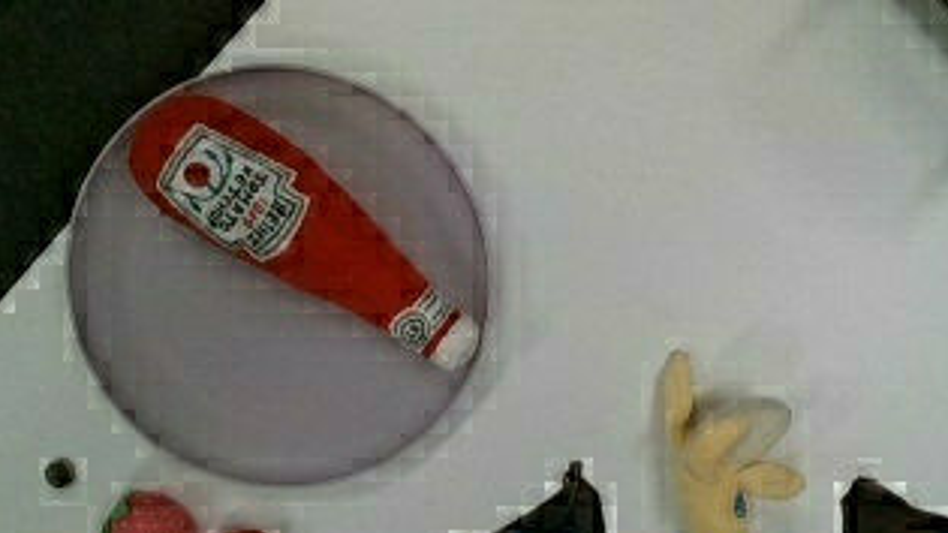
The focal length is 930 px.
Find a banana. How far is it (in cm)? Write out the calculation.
Location: (714, 477)
Endpoints: (670, 466), (776, 443)
Size in pixels = √((776 - 670)² + (466 - 443)²) = 108 px
Physical size ≈ 6.5 cm
Distance = focal length · physical size / size in pixels = 930 · 6.5 / 108 = 56.0 cm
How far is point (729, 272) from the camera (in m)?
0.56
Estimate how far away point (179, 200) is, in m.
0.51
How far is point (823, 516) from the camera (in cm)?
55.6
